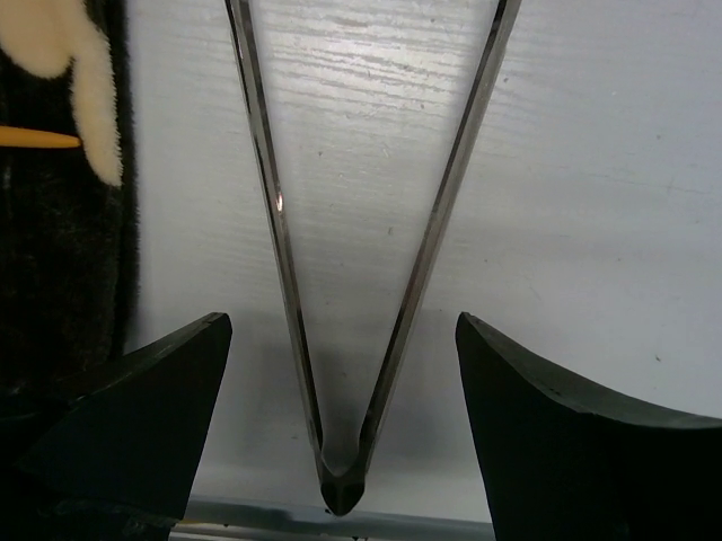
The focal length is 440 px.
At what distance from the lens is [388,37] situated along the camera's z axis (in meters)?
0.163

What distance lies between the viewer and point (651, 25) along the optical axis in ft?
0.533

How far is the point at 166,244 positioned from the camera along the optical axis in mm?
180

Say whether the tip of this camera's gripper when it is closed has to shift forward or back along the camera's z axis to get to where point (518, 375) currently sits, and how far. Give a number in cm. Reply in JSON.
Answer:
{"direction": "back", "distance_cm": 5.6}

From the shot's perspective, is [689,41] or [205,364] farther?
[689,41]

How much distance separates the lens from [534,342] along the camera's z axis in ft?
0.626

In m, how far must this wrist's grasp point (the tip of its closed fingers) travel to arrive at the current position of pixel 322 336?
0.043

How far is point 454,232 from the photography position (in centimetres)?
18.0

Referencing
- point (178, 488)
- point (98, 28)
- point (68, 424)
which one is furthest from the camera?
point (98, 28)

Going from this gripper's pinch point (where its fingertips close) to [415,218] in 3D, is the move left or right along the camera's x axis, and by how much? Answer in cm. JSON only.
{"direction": "right", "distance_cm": 2.8}

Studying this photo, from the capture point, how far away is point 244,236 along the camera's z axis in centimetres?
17.9

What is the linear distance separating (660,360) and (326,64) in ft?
0.618

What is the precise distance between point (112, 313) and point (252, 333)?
5.4 centimetres

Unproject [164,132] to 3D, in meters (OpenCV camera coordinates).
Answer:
(-0.076, -0.056, 0.170)

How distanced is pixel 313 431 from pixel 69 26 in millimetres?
179

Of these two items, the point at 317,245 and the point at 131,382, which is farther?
the point at 317,245

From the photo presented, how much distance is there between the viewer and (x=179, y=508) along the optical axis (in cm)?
11.1

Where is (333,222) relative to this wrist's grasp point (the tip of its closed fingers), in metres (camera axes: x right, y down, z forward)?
(-0.005, -0.039, 0.029)

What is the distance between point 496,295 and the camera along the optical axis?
7.33 inches

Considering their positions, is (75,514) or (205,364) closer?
(75,514)

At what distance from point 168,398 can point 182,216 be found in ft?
0.310

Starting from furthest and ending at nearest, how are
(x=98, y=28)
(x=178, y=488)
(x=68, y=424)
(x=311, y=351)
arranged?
(x=311, y=351) → (x=98, y=28) → (x=178, y=488) → (x=68, y=424)

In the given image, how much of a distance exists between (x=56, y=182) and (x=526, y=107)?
0.176 meters

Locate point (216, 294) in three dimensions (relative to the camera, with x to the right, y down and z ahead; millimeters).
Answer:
(-61, 7, 185)

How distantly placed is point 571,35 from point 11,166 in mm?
210

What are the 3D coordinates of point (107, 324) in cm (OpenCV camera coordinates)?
(-9.4, 1.7, 16.2)

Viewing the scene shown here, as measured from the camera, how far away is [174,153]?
0.172 metres
